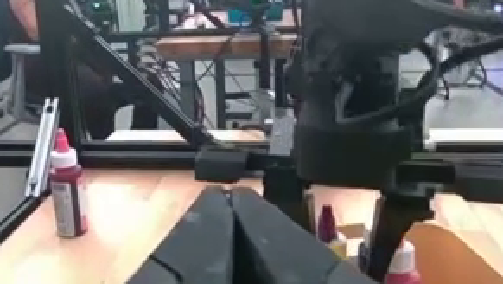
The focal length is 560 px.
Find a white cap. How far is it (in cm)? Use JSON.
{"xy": [405, 255], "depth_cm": 34.7}
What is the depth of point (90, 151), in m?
0.858
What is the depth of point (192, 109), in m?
2.245
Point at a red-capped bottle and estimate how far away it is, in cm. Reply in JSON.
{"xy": [66, 172], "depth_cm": 61.0}
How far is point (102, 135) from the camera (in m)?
0.917
